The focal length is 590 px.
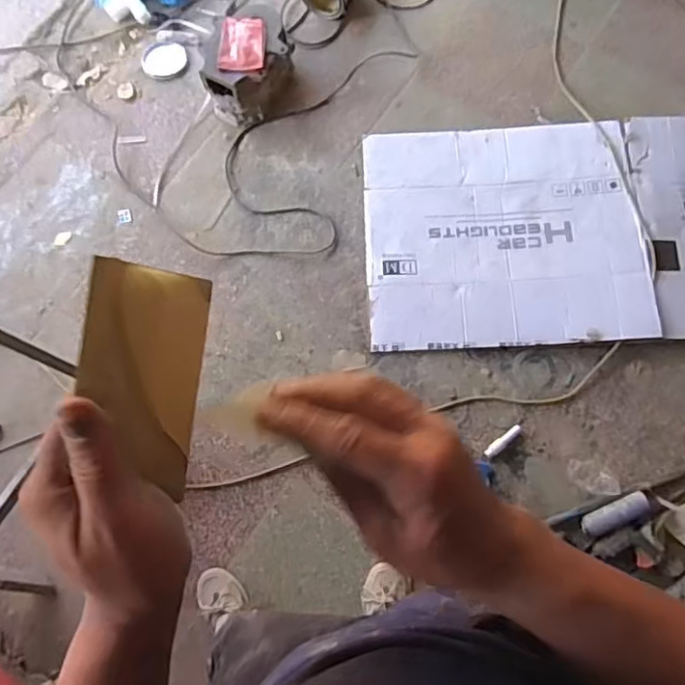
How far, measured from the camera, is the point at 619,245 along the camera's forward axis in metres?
1.604

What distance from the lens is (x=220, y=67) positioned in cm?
163.3

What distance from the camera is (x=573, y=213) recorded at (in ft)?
5.470

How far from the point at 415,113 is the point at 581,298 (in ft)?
2.408

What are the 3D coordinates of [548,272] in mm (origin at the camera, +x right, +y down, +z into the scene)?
(562, -191, 1616)

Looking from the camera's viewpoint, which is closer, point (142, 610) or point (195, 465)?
point (142, 610)

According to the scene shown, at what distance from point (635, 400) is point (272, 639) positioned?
1.177 meters

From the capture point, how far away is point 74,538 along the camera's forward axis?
289 millimetres

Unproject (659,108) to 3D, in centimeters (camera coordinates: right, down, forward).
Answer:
(94.7, -69.9, 176.8)

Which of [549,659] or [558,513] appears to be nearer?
[549,659]

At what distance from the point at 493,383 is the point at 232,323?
0.721 m

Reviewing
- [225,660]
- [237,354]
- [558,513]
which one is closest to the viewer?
[225,660]

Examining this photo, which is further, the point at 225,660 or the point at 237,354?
the point at 237,354

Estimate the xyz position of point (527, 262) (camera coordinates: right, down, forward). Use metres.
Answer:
(0.509, -0.219, 1.632)

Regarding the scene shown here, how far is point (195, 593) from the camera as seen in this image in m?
1.419

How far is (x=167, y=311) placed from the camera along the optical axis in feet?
1.069

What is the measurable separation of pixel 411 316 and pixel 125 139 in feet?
3.384

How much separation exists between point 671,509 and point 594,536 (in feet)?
0.664

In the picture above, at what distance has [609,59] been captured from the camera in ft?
6.116

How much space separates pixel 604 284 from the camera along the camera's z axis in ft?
5.164

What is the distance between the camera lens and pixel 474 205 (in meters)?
1.703

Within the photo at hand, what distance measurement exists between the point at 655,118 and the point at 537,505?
1.156 meters

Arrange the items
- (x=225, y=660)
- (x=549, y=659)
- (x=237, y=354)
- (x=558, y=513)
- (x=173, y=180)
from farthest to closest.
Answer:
(x=173, y=180)
(x=237, y=354)
(x=558, y=513)
(x=225, y=660)
(x=549, y=659)
